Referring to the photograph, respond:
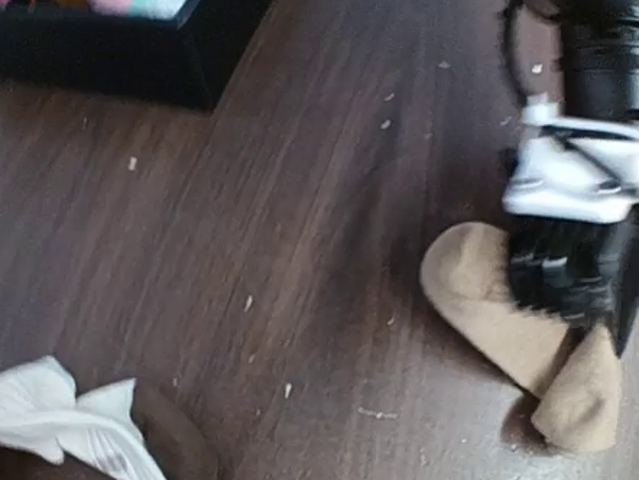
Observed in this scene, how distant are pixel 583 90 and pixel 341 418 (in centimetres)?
18.2

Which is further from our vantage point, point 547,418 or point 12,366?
point 12,366

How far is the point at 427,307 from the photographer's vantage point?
23.9 centimetres

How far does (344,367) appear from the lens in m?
0.228

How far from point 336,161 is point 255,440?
15.5cm

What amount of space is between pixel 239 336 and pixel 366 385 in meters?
0.067

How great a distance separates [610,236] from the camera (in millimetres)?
124

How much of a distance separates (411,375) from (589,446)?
92mm

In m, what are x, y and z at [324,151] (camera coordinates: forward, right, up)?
(0.276, 0.003, 0.051)

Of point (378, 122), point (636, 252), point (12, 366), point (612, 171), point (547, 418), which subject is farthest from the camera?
point (378, 122)

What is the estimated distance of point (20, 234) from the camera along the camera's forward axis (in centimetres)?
25.9

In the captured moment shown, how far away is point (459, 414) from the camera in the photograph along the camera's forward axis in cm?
21.8

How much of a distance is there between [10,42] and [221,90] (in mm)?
150

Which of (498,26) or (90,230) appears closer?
(90,230)

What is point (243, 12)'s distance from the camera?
28.3cm

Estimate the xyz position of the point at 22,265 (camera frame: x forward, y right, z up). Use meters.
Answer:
(0.251, -0.175, -0.013)

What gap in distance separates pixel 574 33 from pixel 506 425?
0.598 feet

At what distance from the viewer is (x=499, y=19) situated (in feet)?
1.059

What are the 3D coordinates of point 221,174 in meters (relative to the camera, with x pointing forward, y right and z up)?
(0.271, -0.055, 0.038)

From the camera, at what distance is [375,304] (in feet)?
0.789

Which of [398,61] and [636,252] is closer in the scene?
[636,252]

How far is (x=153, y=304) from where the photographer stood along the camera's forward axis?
241 millimetres

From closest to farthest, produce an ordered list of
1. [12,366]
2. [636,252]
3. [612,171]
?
[612,171] → [636,252] → [12,366]
